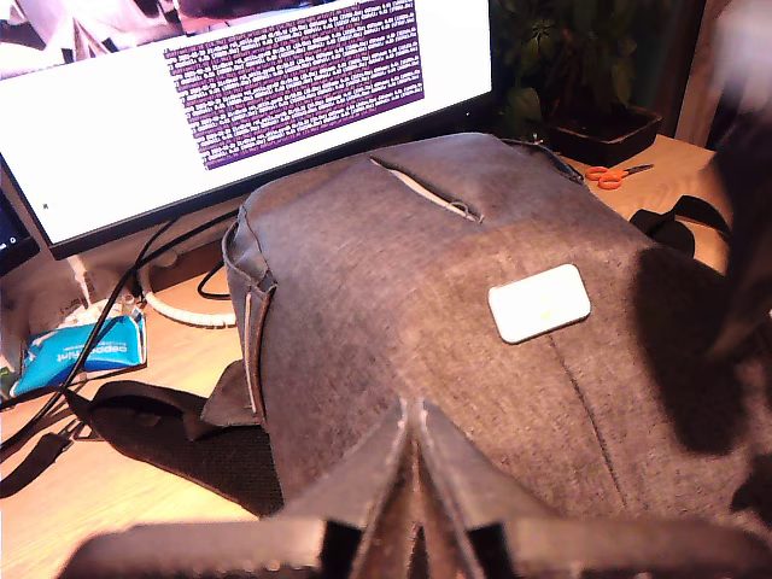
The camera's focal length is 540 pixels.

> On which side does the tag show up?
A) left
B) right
B
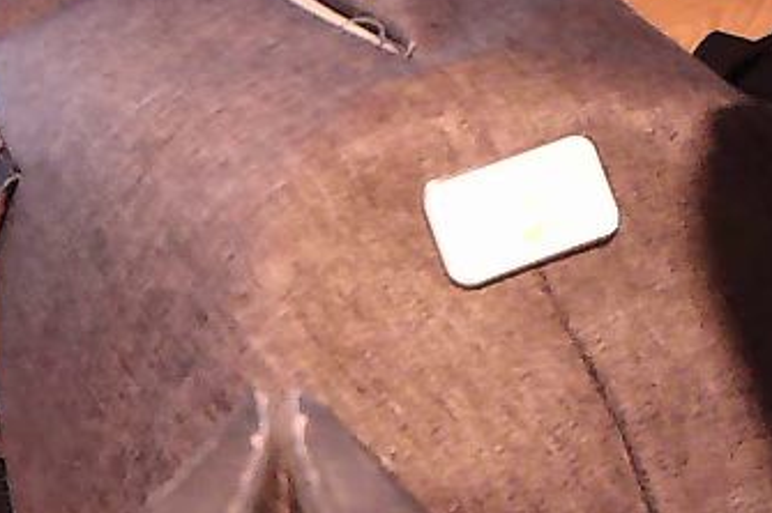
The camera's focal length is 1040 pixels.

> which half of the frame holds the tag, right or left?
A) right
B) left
A
